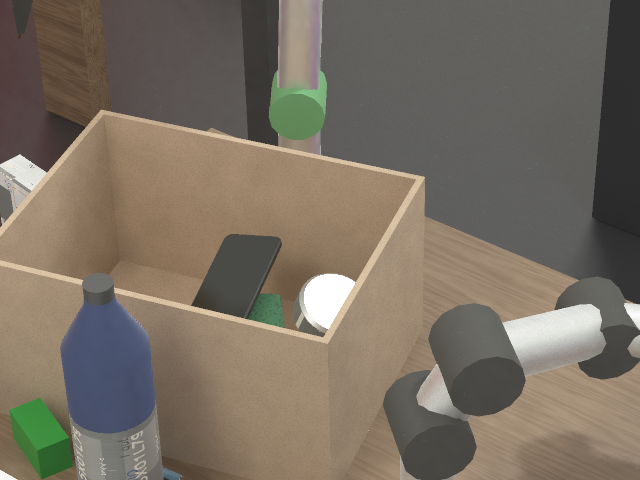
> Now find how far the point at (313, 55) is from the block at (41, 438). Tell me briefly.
Somewhere around 0.55 meters.
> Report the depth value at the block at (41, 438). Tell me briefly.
Roughly 2.02 meters.
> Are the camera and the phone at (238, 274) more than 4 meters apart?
no
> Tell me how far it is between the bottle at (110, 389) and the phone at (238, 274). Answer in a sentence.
That's roughly 0.30 meters.
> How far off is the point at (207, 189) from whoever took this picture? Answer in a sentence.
The camera is 2.20 meters from the point at (207, 189).
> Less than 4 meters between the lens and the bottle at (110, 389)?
yes
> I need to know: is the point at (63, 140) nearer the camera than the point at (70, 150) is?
no
